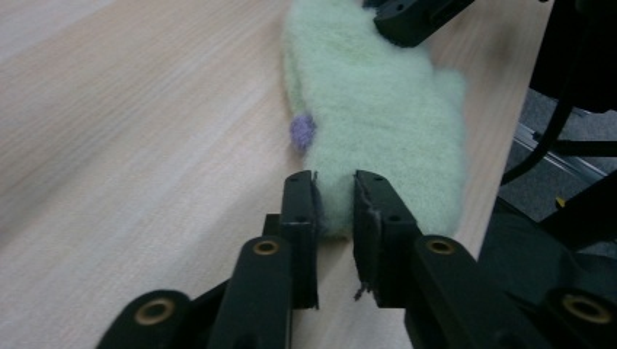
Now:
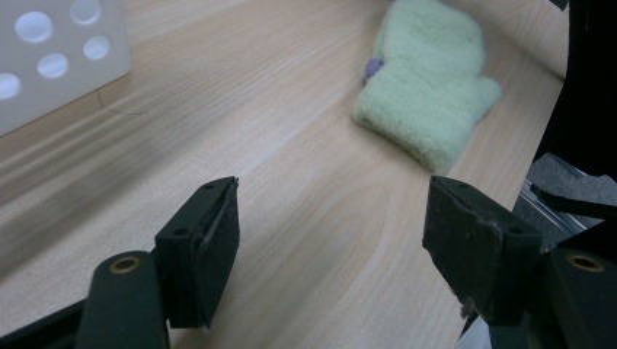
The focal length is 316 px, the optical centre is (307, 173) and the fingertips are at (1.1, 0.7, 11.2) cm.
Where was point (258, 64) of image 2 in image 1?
[138, 80]
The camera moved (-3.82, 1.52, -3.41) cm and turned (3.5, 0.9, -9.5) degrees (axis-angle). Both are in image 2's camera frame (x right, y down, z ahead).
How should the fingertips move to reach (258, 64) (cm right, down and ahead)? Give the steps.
Same point in image 1: (138, 80)
Lens distortion: small
Corrected for the turn = (138, 80) rotated by (-3.5, -0.9, 9.5) degrees = (151, 73)
Parallax in x = 151 - 258 = -107 px
Pixels from centre = 151 - 307 = -156 px
Depth = (focal length × move right - pixels from centre × move ahead) / parallax = (316 × (-3.82) - (-156) × (-3.41)) / (-107) = (-1207.12 - 531.96) / (-107) = -1739.08 / (-107) = 16.3 cm
Right of the camera = (x - centre x) × depth / focal length = (258 - 307) × 16.3 / 316 = -2.5 cm
Down from the camera = (y - centre y) × depth / focal length = (64 - 173) × 16.3 / 316 = -5.6 cm
From the fingertips = (right, down, depth) - fingertips = (-2.5, -5.6, 16.3) - (1.1, 0.7, 11.2) = (-3.6, -6.3, 5.1) cm
Is that point where the fingertips would close? no
